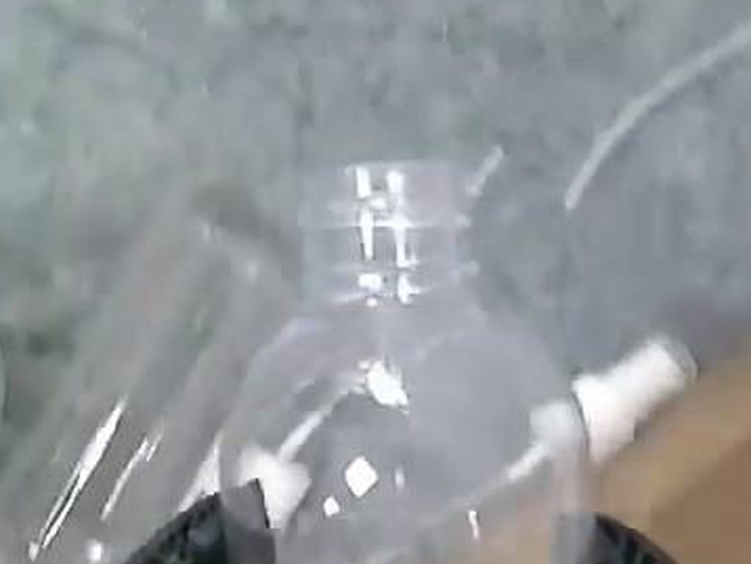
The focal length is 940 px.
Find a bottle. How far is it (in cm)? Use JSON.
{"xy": [110, 460], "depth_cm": 24.4}
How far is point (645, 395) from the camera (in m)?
0.254
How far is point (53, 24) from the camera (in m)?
0.247
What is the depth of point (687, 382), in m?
0.265
